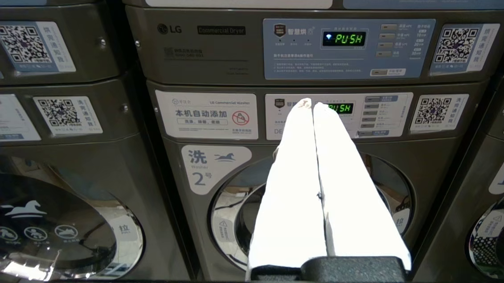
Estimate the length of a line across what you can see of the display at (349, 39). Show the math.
True size ~ 6.9 cm
Edges: (322, 39), (365, 39)
Size in the image = 365 - 322 = 43 px
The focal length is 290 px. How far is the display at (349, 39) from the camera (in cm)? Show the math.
Depth = focal length * true size / size in the image = 290 * 6.9 / 43 = 46.5 cm
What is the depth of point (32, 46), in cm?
47.5
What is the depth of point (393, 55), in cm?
49.4
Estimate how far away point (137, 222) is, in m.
0.756
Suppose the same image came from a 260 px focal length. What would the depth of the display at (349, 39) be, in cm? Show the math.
Depth = focal length * true size / size in the image = 260 * 6.9 / 43 = 41.7 cm
